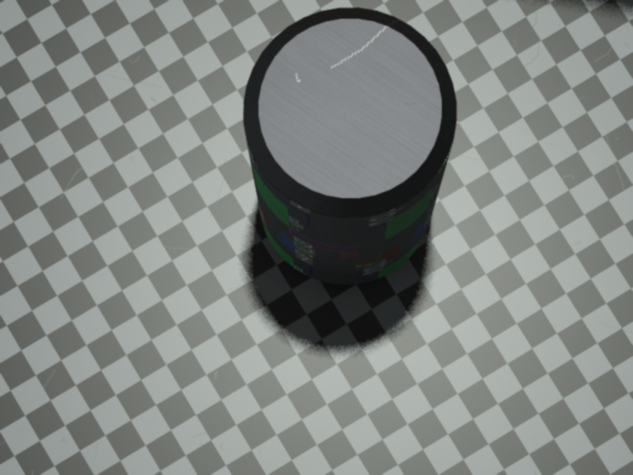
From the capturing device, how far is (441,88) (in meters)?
0.530

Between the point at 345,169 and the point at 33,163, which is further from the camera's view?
the point at 33,163

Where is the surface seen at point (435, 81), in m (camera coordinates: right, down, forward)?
(0.029, -0.038, 0.530)

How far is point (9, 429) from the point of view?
2.135ft

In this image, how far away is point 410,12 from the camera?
0.670 metres

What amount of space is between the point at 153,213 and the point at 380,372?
85mm

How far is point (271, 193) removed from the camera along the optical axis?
0.546 metres

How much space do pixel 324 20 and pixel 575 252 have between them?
159 millimetres

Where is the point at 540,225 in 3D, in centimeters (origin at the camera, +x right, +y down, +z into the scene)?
(6.8, -0.4, 66.0)

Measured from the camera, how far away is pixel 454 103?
0.532 metres

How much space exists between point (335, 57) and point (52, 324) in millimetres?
167

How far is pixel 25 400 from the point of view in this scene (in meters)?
0.652

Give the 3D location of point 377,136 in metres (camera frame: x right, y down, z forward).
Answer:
(0.015, -0.025, 0.527)

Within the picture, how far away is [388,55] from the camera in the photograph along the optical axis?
531 mm

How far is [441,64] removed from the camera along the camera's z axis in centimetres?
53.3

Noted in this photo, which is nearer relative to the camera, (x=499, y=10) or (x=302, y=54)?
(x=302, y=54)

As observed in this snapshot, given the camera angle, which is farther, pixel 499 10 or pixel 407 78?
pixel 499 10

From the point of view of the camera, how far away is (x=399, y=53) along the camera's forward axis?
531 millimetres

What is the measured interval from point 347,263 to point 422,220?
0.090ft

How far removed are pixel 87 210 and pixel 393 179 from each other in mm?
162

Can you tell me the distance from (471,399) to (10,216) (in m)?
0.151
